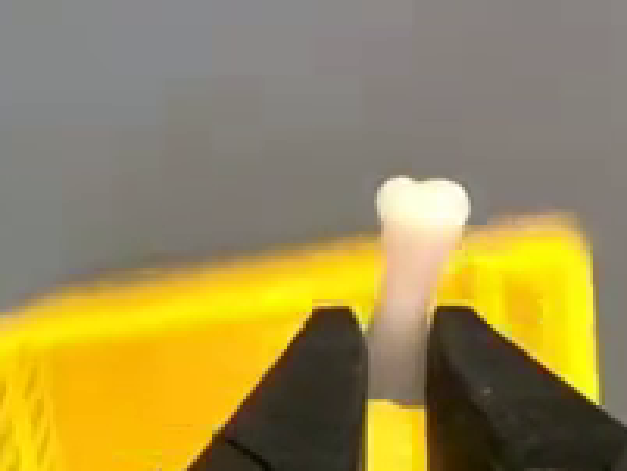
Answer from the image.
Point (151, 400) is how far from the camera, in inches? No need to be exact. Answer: Looks like 9 inches.
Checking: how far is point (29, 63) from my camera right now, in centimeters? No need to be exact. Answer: Estimated at 21 centimeters.
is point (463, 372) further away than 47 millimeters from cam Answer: Yes
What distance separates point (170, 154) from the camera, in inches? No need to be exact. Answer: Approximately 9 inches.
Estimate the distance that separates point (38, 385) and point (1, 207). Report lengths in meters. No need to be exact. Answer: About 0.04 meters.
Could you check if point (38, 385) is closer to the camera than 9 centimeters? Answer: No
